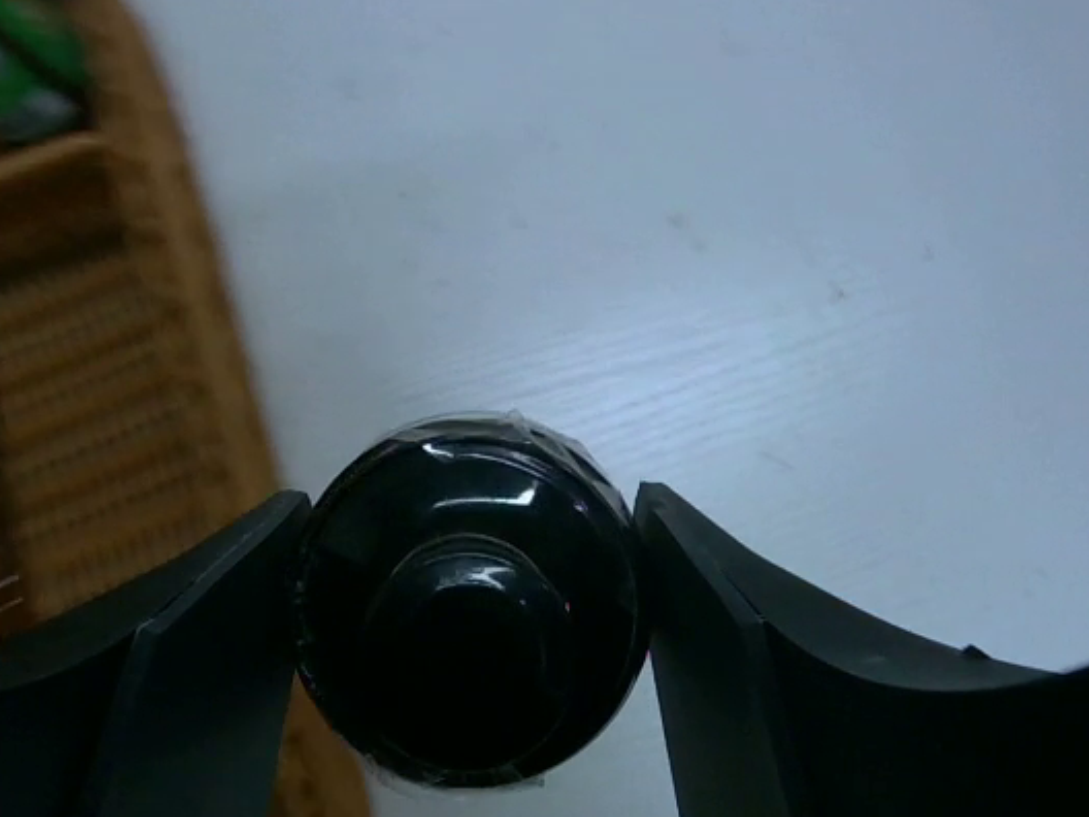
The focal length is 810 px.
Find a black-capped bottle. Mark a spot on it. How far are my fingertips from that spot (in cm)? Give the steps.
Where the fingertips would meet: pixel (473, 506), depth ≈ 14.9 cm
Black-capped bottle: pixel (463, 626), depth ≈ 10.2 cm
Ahead = object depth - fingertip depth = 10.2 - 14.9 = -4.7 cm
Right of the fingertips ≈ 0.0 cm
Down from the fingertips ≈ 0.9 cm
Distance = sqrt(ahead^2 + right^2 + down^2) = sqrt((-4.7)^2 + 0.0^2 + 0.9^2) = 4.8 cm
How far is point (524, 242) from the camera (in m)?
0.32
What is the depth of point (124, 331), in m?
0.31
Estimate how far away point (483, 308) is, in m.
0.31
